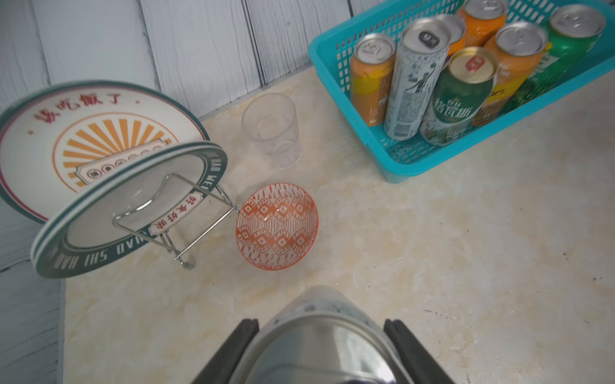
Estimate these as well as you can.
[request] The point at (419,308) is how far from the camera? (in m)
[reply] Depth: 0.278 m.
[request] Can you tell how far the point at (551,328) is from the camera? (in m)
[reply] The camera is 0.253 m from the point at (551,328).
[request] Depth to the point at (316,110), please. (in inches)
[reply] Roughly 16.2 in.
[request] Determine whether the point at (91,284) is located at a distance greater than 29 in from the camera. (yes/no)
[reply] no
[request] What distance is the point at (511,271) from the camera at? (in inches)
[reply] 10.9 in from the camera.
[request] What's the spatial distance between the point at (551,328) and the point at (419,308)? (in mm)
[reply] 147 mm
